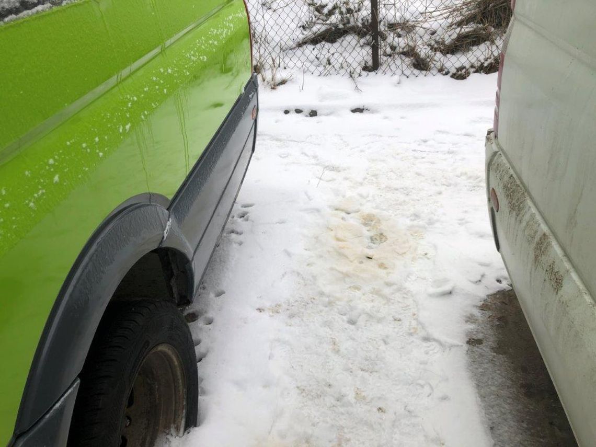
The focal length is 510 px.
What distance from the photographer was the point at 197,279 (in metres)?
2.06

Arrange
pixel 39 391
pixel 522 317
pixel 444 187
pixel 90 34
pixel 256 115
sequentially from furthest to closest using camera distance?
1. pixel 444 187
2. pixel 256 115
3. pixel 522 317
4. pixel 90 34
5. pixel 39 391

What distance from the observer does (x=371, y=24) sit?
6.28 meters

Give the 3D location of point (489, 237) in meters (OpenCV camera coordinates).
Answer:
(1.21, 0.09, 3.20)

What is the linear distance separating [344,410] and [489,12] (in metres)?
5.89

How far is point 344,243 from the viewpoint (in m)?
3.23

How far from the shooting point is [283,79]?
6285mm

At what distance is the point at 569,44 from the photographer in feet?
4.66

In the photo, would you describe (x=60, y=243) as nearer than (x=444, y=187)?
Yes

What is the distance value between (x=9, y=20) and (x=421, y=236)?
107 inches

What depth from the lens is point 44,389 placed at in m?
1.05

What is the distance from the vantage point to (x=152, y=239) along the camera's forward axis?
154 centimetres

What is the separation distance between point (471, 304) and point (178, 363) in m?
1.63

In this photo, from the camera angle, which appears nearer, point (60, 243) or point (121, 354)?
point (60, 243)

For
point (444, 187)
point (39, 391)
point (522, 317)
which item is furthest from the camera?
point (444, 187)

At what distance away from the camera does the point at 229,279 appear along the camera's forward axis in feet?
9.55

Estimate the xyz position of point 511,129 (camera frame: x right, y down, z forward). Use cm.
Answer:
(83, -37, 196)

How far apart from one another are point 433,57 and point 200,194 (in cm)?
509

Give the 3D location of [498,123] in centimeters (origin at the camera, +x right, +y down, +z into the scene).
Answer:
(86, -43, 217)

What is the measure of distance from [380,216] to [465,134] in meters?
1.74

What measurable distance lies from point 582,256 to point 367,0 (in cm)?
653

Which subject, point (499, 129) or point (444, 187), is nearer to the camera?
point (499, 129)

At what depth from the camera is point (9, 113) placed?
0.95 m
